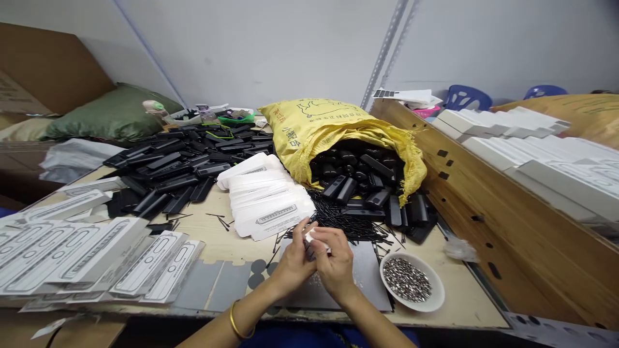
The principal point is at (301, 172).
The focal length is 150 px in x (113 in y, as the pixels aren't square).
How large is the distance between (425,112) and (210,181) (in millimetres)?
1039

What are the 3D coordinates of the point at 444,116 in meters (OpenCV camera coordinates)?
(0.438, -0.228, 0.467)

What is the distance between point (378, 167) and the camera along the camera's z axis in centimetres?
48.6

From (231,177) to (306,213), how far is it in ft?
0.97

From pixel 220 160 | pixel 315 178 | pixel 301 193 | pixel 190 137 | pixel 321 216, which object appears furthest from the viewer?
pixel 190 137

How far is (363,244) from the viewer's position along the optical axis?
0.38 metres

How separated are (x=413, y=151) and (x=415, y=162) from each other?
0.04 m

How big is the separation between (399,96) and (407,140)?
50.5 centimetres

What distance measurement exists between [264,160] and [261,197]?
19.1cm

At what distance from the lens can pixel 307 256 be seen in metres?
0.27

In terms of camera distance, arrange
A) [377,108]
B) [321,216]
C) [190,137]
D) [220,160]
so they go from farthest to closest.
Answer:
[377,108] > [190,137] > [220,160] > [321,216]

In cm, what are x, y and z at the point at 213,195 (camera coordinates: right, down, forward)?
(-30.7, 10.5, 52.6)

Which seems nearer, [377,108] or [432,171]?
[432,171]

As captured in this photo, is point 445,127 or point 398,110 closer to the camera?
point 445,127

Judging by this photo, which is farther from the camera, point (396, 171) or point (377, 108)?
point (377, 108)

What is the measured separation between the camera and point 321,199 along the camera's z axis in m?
0.48

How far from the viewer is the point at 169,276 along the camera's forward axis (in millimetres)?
319

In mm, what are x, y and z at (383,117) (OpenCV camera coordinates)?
(429, -383, 797)

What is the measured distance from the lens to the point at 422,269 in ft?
1.10

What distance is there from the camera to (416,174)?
0.45 metres

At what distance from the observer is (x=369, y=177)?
0.50m

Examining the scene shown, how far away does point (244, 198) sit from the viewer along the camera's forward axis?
1.494 feet

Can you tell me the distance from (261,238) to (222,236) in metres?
0.11
